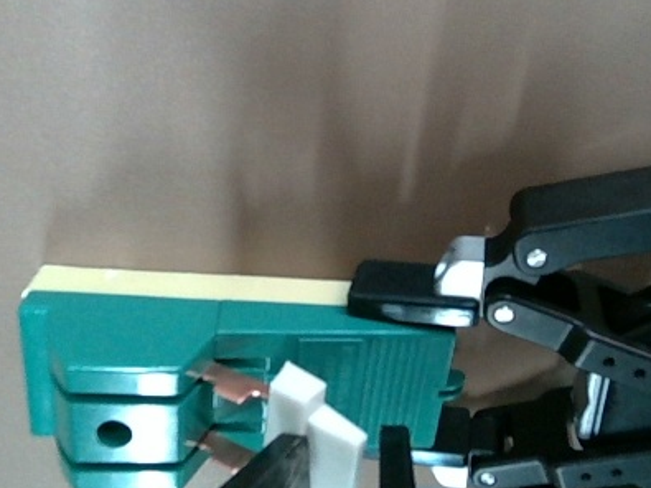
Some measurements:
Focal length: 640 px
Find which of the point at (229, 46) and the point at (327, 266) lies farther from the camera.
point at (327, 266)
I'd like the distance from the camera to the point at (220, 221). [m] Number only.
0.191
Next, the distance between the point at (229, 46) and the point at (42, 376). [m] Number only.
0.101
